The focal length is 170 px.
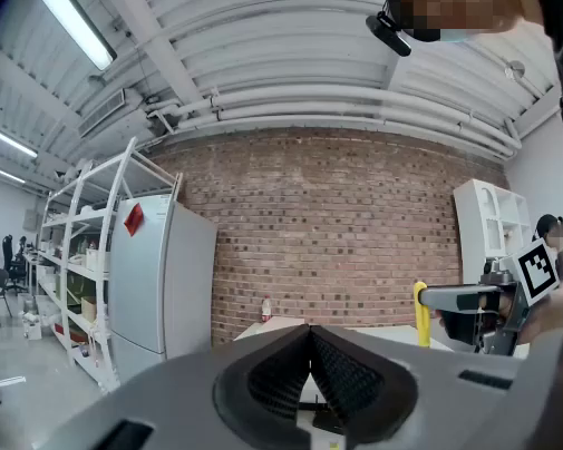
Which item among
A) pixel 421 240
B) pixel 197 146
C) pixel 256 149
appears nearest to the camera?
pixel 421 240

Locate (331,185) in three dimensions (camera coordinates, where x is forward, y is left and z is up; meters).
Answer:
(1.374, -0.417, 0.342)

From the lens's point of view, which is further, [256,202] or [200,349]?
[256,202]

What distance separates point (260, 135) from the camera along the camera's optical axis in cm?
165.2

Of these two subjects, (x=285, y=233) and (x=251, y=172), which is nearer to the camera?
(x=285, y=233)

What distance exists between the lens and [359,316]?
105.8 centimetres

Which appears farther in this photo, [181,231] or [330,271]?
[330,271]

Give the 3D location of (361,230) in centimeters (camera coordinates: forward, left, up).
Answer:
(123.3, -63.1, -3.1)

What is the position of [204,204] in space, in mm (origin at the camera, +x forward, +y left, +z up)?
(1535, 715, 198)

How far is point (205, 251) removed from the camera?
1.195 meters

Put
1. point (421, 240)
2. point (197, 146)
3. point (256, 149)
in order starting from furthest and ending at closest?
point (197, 146) > point (256, 149) > point (421, 240)

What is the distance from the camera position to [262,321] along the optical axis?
1178 mm

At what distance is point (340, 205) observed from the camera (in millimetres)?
1314

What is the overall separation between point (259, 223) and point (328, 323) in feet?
3.154

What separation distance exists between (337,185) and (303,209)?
1.181 feet

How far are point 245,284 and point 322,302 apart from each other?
24.19 inches

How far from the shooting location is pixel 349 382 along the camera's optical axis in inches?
2.07

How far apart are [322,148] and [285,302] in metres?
1.383

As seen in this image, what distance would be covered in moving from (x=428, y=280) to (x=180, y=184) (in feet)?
7.912

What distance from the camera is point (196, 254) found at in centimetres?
109.4

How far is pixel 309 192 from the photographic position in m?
1.390

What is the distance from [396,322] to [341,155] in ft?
4.977

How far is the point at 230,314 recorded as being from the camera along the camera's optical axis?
1.232m
